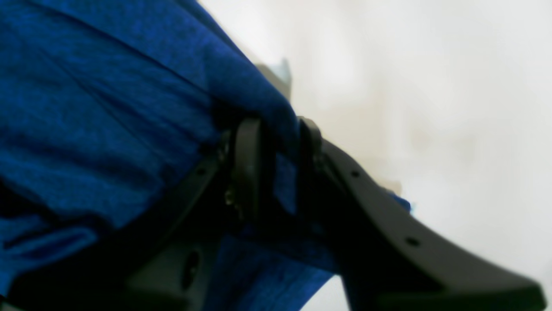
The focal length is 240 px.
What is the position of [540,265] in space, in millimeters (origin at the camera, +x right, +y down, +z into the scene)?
(185, 77, 161)

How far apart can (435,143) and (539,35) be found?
6.6 cm

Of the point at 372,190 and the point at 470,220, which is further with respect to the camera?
the point at 470,220

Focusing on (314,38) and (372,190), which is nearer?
(372,190)

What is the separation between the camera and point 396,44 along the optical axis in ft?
0.364

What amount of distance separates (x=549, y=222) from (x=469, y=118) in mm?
98

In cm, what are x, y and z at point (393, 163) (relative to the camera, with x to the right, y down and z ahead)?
(6.6, 0.4, 13.3)

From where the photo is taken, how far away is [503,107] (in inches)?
4.76

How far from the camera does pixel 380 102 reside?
4.75 inches

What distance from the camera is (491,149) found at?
0.424ft

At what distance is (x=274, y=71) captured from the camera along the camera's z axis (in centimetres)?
11.5

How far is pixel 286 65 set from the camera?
115 millimetres

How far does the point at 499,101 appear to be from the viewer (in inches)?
4.72

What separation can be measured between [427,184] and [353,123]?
2.34 inches

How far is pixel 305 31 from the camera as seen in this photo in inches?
4.30

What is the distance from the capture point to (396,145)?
12.9 cm

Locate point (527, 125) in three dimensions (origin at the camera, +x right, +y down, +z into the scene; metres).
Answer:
(0.134, -0.016, 0.124)

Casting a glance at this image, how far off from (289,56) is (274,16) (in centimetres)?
1.9

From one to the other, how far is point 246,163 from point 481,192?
0.144 metres

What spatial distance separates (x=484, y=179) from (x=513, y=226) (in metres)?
0.045
